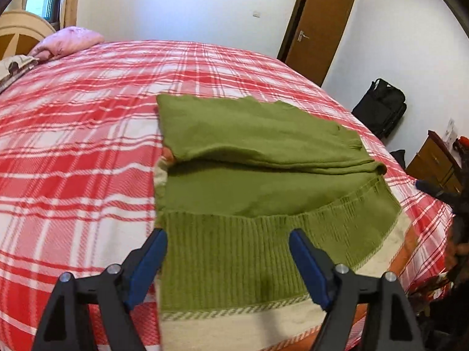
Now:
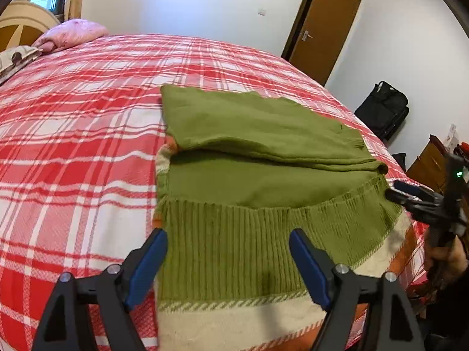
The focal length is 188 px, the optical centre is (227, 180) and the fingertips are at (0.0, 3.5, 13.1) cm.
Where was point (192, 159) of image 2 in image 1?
[190, 170]
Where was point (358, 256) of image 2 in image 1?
[357, 259]
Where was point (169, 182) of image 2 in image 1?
[168, 194]
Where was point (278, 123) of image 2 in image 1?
[275, 129]
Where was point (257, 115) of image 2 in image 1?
[254, 122]
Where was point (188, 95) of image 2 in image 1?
[184, 104]
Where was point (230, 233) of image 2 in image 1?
[228, 242]
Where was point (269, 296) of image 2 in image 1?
[268, 303]
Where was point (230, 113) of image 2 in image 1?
[227, 120]
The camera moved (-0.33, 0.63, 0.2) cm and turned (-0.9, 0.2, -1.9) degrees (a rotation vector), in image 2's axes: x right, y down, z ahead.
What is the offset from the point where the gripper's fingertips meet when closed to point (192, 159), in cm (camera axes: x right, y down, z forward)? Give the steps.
In image 1: (190, 170)
Lens distortion: small
Corrected for the turn = (190, 170) rotated by (0.9, -0.2, 1.9) degrees = (190, 166)
Disparity in y = 166 - 159 = 7 px, too small to triangulate
Estimated depth: about 18.0 cm
Right of the camera = (x - centre x) * depth / focal length = (192 - 227) * 18.0 / 188 = -3.4 cm
Down from the camera = (y - centre y) * depth / focal length = (159 - 180) * 18.0 / 188 = -2.0 cm
Offset = (right, down, depth) - fingertips = (-3.4, -2.0, 18.0) - (0.0, 3.5, 13.1) = (-3.4, -5.5, 4.9) cm
Between the fingers? no
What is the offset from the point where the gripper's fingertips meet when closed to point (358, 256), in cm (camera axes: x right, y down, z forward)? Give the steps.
In image 1: (357, 259)
Lens distortion: too large to triangulate
Estimated depth: about 15.8 cm
Right of the camera: about 14.5 cm
Down from the camera: about 8.3 cm
Offset = (right, down, depth) - fingertips = (14.5, 8.3, 15.8) - (0.0, 3.5, 13.1) = (14.5, 4.8, 2.7) cm
Between the fingers? no
